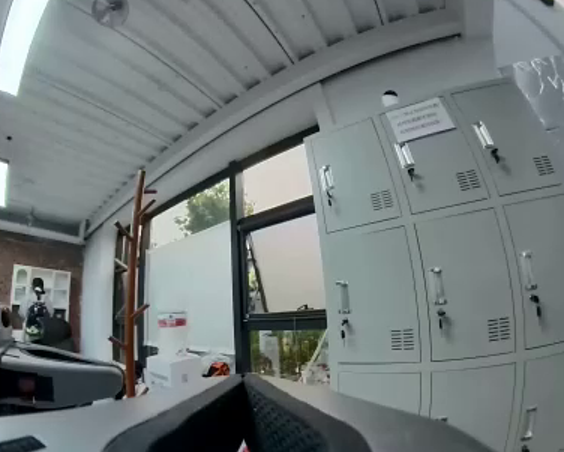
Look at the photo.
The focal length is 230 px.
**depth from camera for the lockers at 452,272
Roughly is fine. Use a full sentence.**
The lockers at 452,272 sits 60 centimetres from the camera.

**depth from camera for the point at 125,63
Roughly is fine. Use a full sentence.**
The point at 125,63 sits 133 centimetres from the camera.

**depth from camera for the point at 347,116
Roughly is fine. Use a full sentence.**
The point at 347,116 sits 147 centimetres from the camera.

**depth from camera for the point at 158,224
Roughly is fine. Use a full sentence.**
The point at 158,224 sits 284 centimetres from the camera.

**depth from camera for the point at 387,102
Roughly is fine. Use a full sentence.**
The point at 387,102 sits 87 centimetres from the camera.

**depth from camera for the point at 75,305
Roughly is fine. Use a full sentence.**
The point at 75,305 sits 285 centimetres from the camera.

